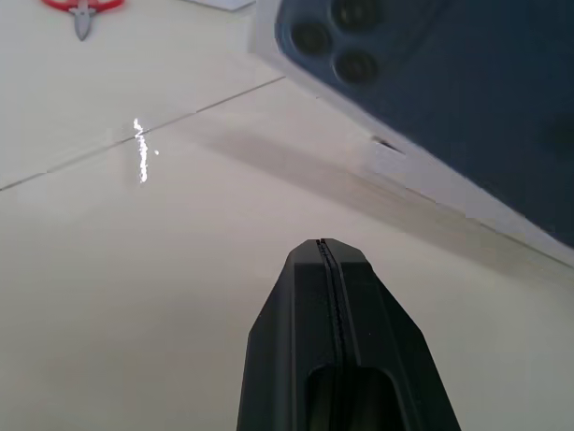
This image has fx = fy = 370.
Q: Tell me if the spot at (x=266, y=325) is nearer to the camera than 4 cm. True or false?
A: false
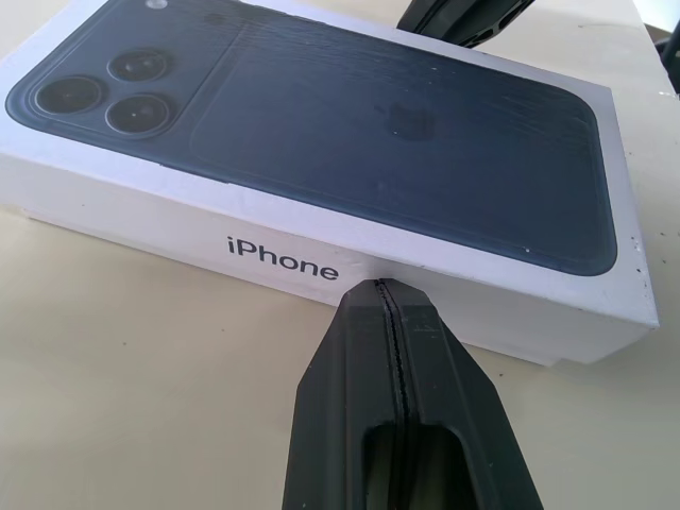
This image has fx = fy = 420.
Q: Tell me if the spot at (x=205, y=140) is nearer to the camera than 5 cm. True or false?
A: false
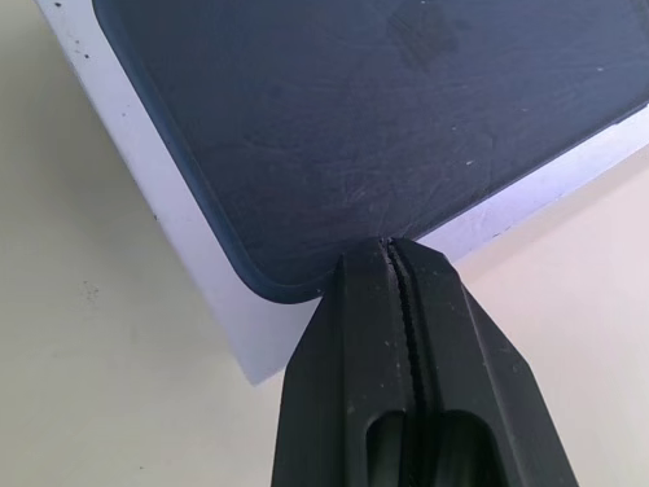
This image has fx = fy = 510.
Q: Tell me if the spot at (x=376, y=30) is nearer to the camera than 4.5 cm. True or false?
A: false
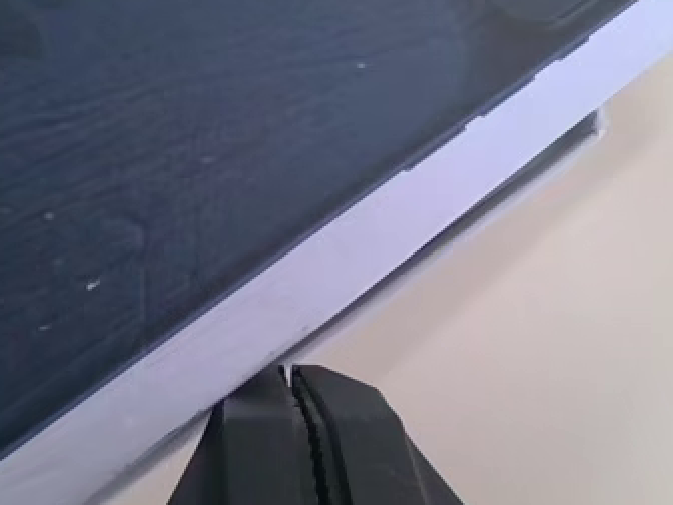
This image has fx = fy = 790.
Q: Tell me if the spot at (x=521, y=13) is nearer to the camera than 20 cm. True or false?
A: true
